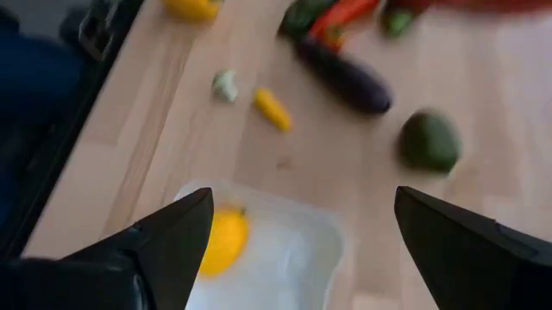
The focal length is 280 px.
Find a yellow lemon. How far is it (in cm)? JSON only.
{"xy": [219, 241], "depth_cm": 23.6}
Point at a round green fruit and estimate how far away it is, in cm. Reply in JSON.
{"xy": [430, 141], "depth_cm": 28.8}
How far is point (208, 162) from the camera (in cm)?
31.8
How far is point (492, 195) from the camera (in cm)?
31.4
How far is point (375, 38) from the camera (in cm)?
39.8
